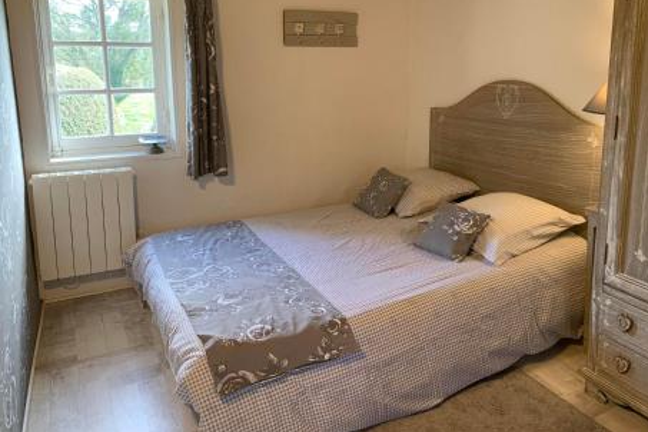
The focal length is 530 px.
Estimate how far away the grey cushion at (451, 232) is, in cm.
268.2
